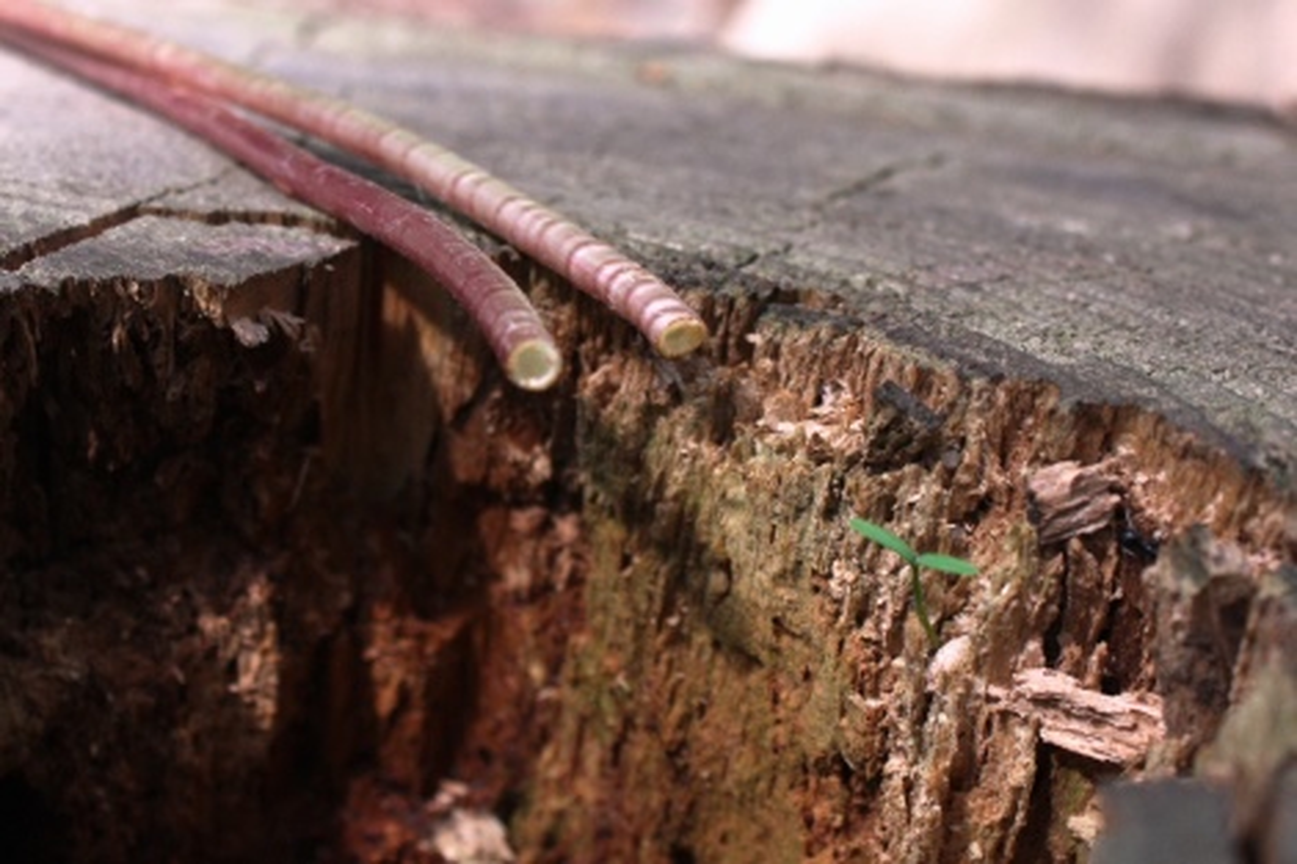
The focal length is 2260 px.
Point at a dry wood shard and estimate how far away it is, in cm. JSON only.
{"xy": [1085, 716], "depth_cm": 28.4}
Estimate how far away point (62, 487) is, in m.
0.319
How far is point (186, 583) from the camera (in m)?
0.333
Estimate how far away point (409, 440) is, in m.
0.342
